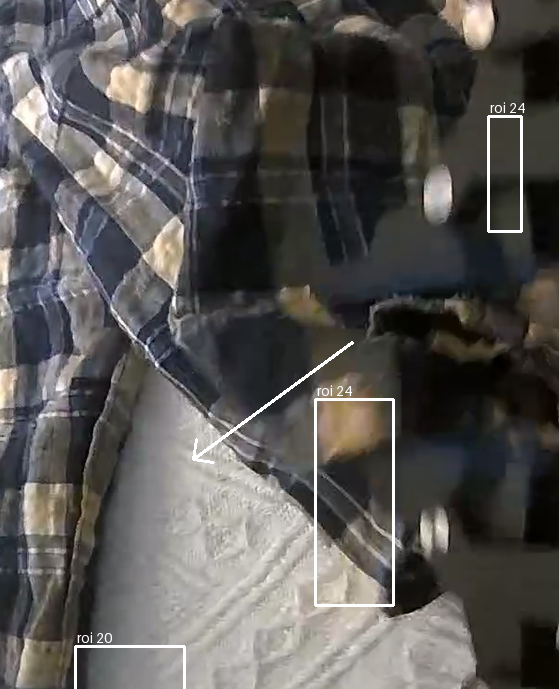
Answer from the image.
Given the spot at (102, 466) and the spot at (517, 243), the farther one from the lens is the spot at (102, 466).
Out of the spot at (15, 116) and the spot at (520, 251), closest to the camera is the spot at (520, 251).
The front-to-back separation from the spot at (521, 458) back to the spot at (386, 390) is 2.5 cm.
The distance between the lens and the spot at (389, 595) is 11.7 cm.
